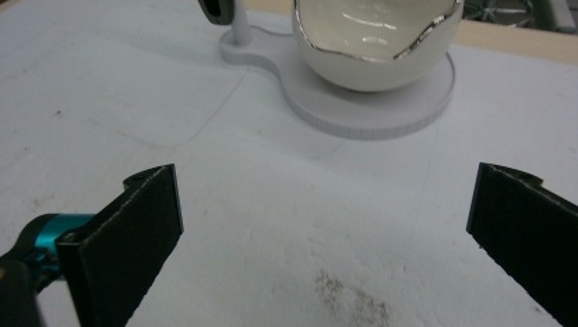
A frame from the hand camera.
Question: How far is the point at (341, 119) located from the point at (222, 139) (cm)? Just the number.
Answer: 10.9

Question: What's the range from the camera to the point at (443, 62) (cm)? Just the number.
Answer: 29.3

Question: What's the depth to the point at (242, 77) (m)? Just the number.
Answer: 0.328

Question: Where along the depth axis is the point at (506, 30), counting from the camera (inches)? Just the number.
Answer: 13.7

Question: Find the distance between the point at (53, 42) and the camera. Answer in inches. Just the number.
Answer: 16.2

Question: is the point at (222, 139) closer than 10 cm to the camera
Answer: no

